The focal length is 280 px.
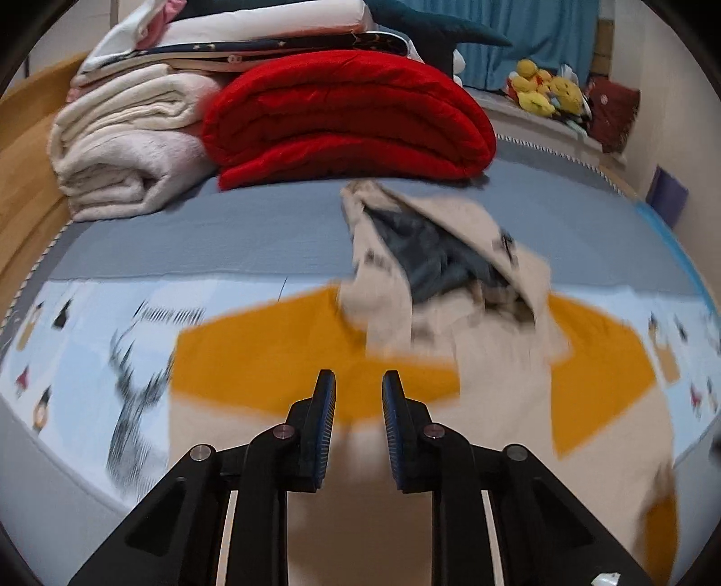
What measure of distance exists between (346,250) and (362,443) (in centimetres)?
24.9

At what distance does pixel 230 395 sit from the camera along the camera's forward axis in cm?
20.6

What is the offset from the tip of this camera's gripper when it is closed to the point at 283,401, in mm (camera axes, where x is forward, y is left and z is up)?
(73, 59, -40)

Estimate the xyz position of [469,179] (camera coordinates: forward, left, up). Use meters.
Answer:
(0.524, -0.241, 0.275)

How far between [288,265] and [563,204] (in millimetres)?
638

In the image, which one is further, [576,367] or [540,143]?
[540,143]

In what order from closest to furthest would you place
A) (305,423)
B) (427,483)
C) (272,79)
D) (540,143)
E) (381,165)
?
(427,483), (305,423), (272,79), (381,165), (540,143)

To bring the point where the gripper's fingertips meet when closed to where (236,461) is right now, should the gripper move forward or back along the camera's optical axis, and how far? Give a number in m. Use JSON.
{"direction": "back", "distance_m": 0.063}

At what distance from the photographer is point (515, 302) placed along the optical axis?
26.3 cm

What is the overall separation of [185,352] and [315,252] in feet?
0.68

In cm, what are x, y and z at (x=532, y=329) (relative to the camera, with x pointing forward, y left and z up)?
(24.4, -17.9, -2.4)

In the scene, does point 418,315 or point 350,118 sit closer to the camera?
point 418,315

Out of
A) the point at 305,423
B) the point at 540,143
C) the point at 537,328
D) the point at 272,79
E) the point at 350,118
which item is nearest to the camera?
the point at 305,423

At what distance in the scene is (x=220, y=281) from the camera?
329 millimetres

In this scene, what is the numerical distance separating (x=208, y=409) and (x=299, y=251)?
235 millimetres

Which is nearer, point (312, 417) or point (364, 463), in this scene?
point (312, 417)

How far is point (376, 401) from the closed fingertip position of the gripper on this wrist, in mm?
91

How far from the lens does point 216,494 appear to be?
0.06 meters

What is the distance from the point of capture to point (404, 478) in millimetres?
65

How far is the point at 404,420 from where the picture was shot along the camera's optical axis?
0.281 feet

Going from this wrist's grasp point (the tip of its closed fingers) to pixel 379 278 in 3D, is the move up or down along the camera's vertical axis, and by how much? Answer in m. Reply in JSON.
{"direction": "up", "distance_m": 0.059}

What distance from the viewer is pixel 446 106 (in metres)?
0.36

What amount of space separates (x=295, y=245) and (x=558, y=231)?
47.9 centimetres

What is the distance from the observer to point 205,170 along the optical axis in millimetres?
476

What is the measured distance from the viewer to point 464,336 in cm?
26.4

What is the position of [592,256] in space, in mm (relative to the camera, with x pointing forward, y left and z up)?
(381, -444, 94)

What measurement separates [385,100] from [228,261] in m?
0.35
